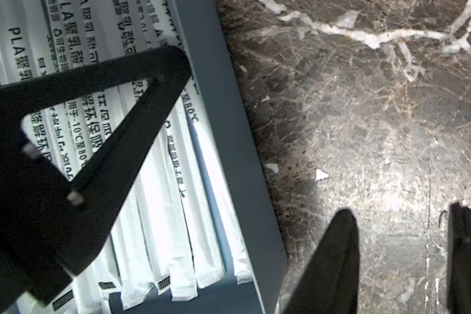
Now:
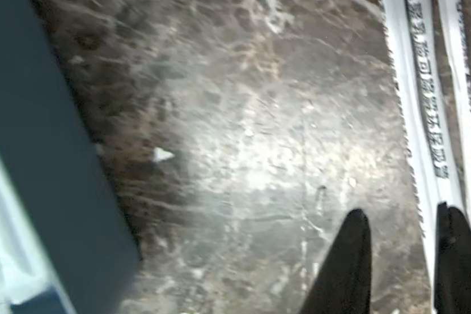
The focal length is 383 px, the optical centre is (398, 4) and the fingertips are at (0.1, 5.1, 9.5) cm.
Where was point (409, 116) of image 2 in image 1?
out of view
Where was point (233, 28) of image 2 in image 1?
[379, 77]
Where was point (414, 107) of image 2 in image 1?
out of view
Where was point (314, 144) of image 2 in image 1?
[439, 173]
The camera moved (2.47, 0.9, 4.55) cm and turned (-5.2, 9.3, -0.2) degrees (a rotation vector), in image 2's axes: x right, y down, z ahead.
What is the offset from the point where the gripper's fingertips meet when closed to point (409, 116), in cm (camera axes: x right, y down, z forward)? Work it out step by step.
Same point in image 1: out of view, so can't triangulate
Depth ≈ 16.5 cm
Right of the camera ≈ 0.5 cm
Down from the camera ≈ 4.5 cm
From the fingertips = (right, down, depth) − fingertips = (0.5, 4.5, 16.5) − (0.1, 5.1, 9.5) = (0.4, -0.6, 7.0) cm
Between the fingers? no
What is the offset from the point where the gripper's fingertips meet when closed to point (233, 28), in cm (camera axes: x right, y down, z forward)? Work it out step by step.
Same point in image 1: (379, 77)
Lens distortion: small
Without the rotation = (379, 77) rotated by (5.2, -9.3, 0.2) degrees = (316, 42)
Shift in x = 316 − 233 = 83 px
Pixels from centre = 316 − 398 = -82 px
Depth = (focal length × move right − pixels from centre × move ahead) ÷ shift = (383 × 2.47 − (-82) × 4.55) ÷ 83 = (946.01 − (-373.1)) ÷ 83 = 1319.11 ÷ 83 = 15.9 cm
Right of the camera = (x − centre x) × depth ÷ focal length = (233 − 398) × 15.9 ÷ 383 = -6.8 cm
Down from the camera = (y − centre y) × depth ÷ focal length = (28 − 4) × 15.9 ÷ 383 = 1.0 cm
From the fingertips = (right, down, depth) − fingertips = (-6.8, 1.0, 15.9) − (0.1, 5.1, 9.5) = (-6.9, -4.1, 6.4) cm
Between the fingers? no
